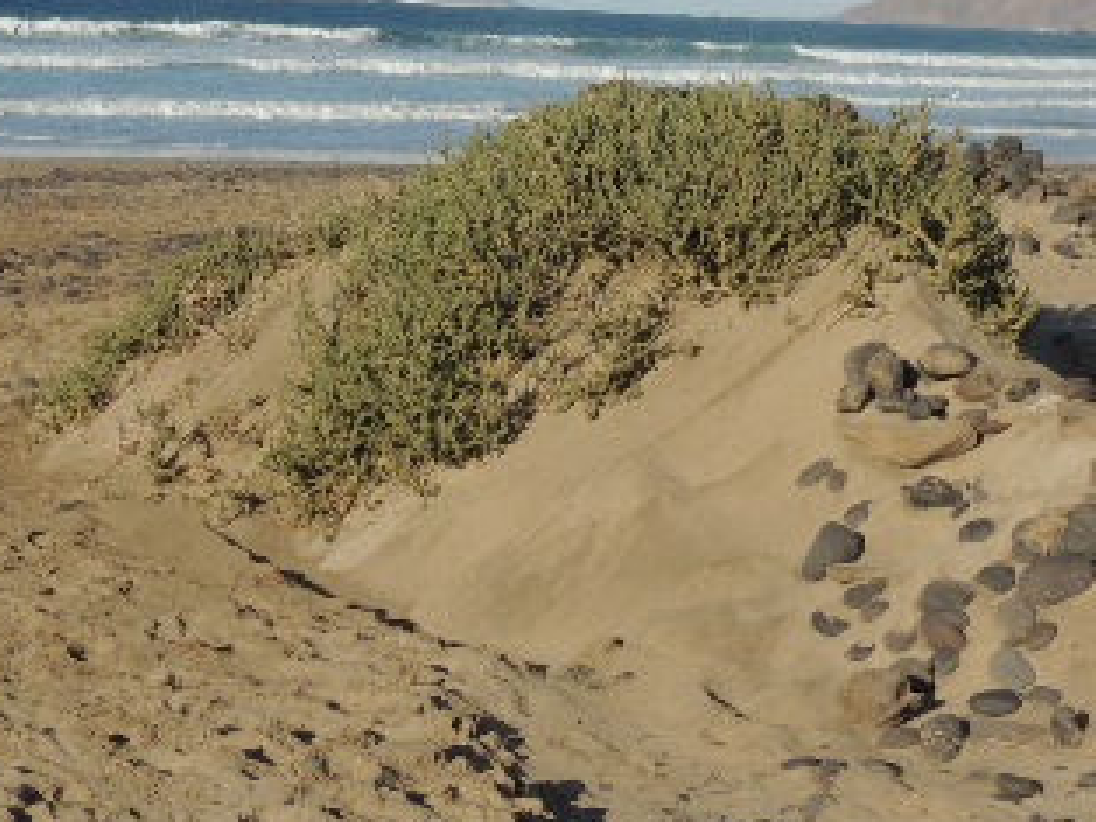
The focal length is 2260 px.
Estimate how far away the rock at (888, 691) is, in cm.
698.2
